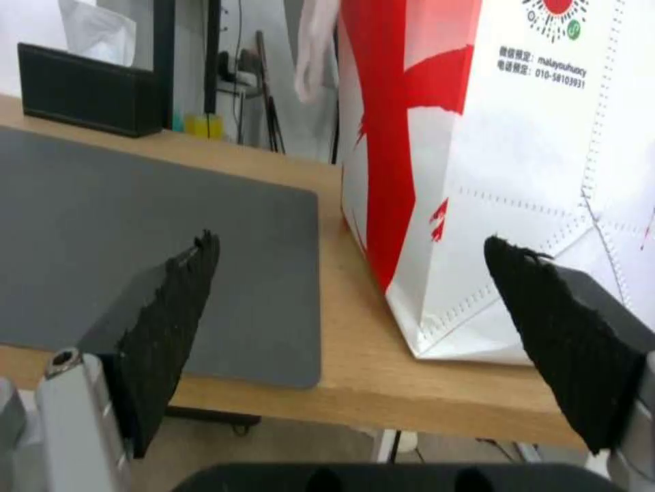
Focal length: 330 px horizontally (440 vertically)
Relative to point (617, 358), point (600, 35) is further back by 12.7 centimeters.
The vector from point (617, 358) to point (460, 426) has a length of 16.1 centimeters.
Point (146, 382) sits 8.1 centimeters from the camera.
Of point (46, 405) and point (460, 426), the one nearer the lens is point (46, 405).
The depth of point (632, 348) is 7.5 centimeters.
A straight line from point (138, 218) to point (632, 348) would be 37.9 centimeters long.
